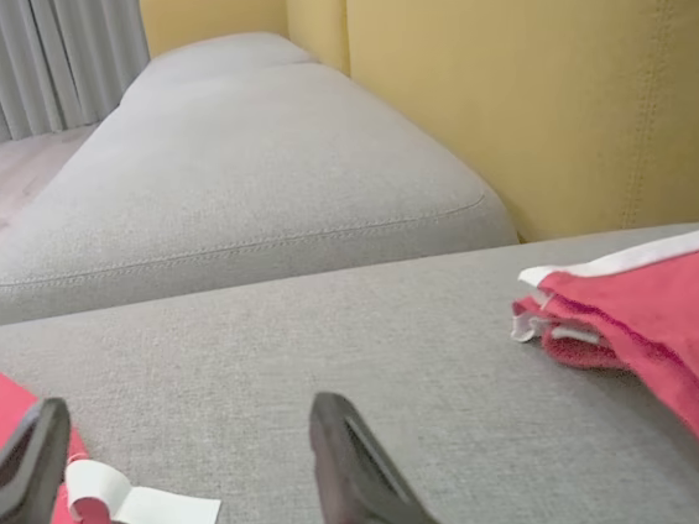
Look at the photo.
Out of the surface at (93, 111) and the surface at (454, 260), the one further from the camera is the surface at (93, 111).
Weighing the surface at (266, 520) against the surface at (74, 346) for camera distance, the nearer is the surface at (266, 520).
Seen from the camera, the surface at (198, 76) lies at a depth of 1.598 m.
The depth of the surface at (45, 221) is 0.641 m.
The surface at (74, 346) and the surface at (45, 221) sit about 0.379 m from each other.
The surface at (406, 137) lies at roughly 0.789 m from the camera.
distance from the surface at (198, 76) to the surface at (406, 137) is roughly 0.979 m
